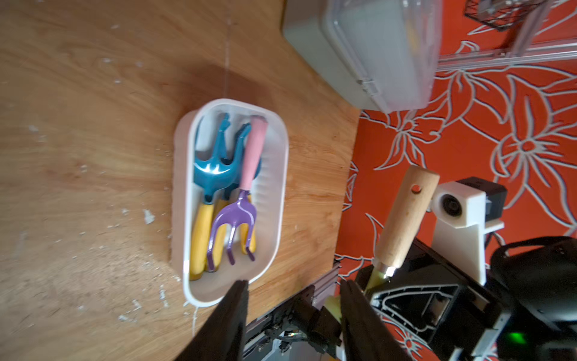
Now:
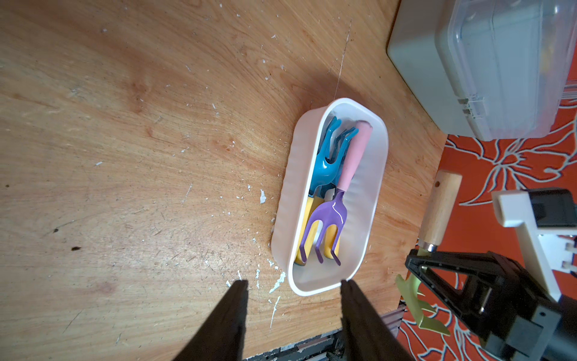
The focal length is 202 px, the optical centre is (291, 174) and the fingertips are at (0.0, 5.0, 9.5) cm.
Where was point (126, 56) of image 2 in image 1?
out of view
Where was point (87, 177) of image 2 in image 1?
out of view
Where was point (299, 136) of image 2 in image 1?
[179, 143]
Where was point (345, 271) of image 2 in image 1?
[263, 262]
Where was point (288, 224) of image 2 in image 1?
[180, 241]
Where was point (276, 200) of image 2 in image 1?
[168, 215]
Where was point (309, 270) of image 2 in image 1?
[225, 273]
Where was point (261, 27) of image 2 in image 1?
[89, 15]
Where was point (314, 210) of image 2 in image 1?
[217, 215]
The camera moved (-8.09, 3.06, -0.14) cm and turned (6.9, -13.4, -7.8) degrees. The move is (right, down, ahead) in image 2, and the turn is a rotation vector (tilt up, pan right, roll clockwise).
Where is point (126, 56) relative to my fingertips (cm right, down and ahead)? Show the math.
Match in image 1: out of view, so can't triangulate
Depth ≈ 17.0 cm
Right of the camera ≈ -13.9 cm
Down from the camera ≈ -9.3 cm
Offset = (right, down, depth) − fingertips = (-13.9, -9.3, 17.0) − (0.0, 5.0, 9.5) = (-13.9, -14.3, 7.5) cm
Is that point where the fingertips would close? no
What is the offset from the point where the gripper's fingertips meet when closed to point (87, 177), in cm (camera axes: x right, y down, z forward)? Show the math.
Match in image 1: out of view, so can't triangulate
Depth ≈ 16.8 cm
Right of the camera = (x − centre x) × depth / focal length = (87 − 291) × 16.8 / 202 = -17.0 cm
Down from the camera = (y − centre y) × depth / focal length = (177 − 174) × 16.8 / 202 = 0.2 cm
Offset = (right, down, depth) − fingertips = (-17.0, 0.2, 16.8) − (0.0, 5.0, 9.5) = (-17.0, -4.8, 7.3) cm
Is that point where the fingertips would close? no
